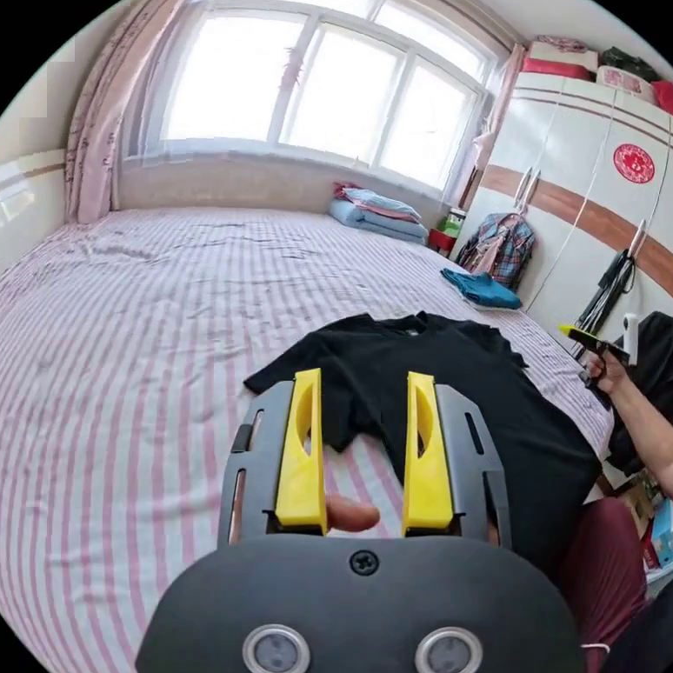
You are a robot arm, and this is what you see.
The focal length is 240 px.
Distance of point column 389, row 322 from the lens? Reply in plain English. Relative to the camera, point column 389, row 322 sits at a depth of 26.8 inches.
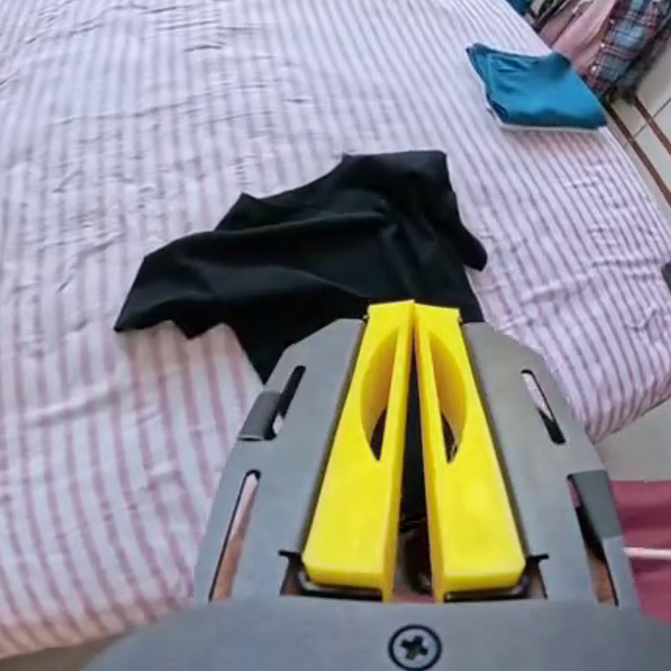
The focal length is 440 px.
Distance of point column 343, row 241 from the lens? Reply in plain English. Relative to the camera, point column 343, row 241 sits at a depth of 32.0 inches.
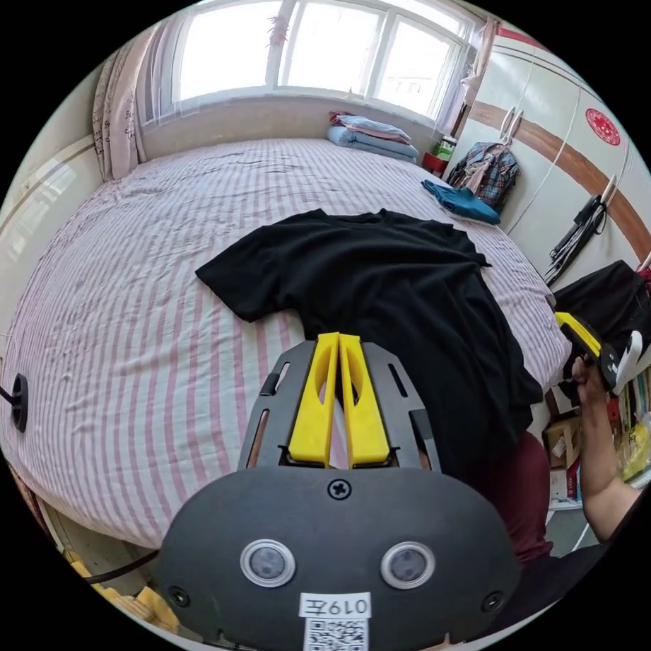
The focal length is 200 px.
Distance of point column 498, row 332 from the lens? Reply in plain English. Relative to the camera, point column 498, row 332 sits at a depth of 14.1 inches.
